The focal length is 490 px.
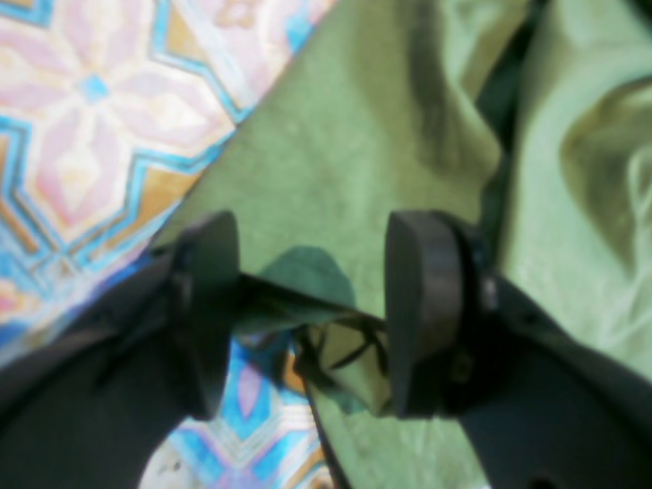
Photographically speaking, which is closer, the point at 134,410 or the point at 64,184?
the point at 134,410

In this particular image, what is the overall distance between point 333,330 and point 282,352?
2.0cm

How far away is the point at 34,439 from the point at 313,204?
0.359 feet

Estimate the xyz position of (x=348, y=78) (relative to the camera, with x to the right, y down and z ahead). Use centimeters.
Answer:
(0.8, -5.7, 17.2)

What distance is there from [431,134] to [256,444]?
0.120 metres

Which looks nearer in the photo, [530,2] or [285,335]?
[285,335]

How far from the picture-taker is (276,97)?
0.166 meters

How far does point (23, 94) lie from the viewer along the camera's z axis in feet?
0.456

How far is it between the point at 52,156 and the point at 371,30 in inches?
4.43

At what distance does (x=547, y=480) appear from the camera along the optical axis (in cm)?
7.3

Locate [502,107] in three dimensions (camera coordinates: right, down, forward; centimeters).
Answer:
(6.6, -5.1, 18.4)

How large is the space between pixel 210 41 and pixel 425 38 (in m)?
0.074

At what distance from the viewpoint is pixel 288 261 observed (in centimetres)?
15.0

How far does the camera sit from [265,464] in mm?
155

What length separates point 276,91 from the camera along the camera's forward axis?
167mm

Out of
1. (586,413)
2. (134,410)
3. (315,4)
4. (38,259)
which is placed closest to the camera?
(586,413)

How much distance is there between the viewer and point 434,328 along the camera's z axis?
0.283 ft

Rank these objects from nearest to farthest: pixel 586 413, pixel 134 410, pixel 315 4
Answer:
pixel 586 413 < pixel 134 410 < pixel 315 4

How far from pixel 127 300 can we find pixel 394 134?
0.111m

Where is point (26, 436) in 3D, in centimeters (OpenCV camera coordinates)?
(-3.7, 2.4, 5.9)

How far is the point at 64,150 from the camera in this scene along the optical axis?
14.2 cm

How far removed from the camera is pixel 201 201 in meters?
0.153
